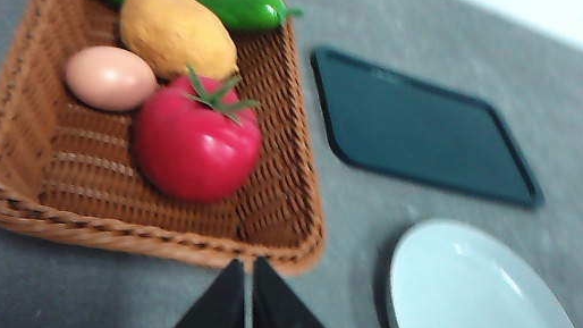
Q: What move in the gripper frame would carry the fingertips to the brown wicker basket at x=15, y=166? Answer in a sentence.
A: Move the gripper 12.6 centimetres left, 3.5 centimetres down and 15.2 centimetres forward.
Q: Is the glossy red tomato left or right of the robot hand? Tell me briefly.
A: The glossy red tomato? left.
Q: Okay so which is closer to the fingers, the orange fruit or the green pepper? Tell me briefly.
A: The orange fruit.
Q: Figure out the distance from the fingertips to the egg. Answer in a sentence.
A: It's 24.5 centimetres.
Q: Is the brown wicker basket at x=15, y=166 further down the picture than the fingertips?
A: No.
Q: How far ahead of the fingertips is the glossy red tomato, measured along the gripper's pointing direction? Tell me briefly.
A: Estimated 17.2 centimetres.
